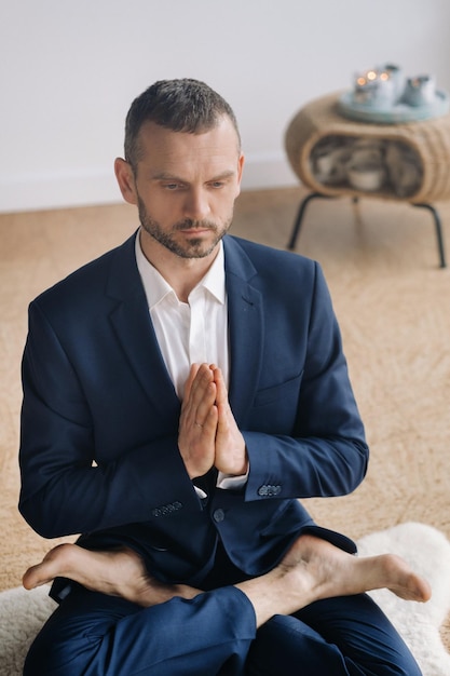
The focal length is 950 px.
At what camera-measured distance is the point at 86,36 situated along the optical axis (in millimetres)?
3725

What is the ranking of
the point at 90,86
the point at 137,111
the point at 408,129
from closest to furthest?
the point at 137,111 < the point at 408,129 < the point at 90,86

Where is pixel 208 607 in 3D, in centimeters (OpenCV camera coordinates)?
(-3, 42, 147)

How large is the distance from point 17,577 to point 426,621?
0.85 meters

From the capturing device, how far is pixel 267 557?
1612mm

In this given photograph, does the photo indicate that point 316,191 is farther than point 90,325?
Yes

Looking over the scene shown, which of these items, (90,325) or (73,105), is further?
(73,105)

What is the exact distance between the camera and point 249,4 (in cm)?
382

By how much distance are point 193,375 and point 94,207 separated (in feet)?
8.74

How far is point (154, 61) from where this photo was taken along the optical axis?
12.5 feet

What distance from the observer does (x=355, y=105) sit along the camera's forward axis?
3311 millimetres

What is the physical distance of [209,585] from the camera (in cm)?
160

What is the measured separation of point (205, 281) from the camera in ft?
4.91

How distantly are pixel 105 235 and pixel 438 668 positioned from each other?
2348 mm

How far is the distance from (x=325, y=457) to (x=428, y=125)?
77.0 inches

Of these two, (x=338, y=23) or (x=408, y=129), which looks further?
(x=338, y=23)

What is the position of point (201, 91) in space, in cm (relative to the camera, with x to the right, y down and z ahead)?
(-3, -36, 138)

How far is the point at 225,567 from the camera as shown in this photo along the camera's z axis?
5.26ft

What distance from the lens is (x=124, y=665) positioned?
1.41 m

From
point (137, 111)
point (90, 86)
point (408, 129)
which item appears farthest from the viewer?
point (90, 86)

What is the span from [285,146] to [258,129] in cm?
64

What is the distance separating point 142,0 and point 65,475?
8.84ft

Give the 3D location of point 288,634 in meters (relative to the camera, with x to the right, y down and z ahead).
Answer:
(0.10, 0.46, 1.47)
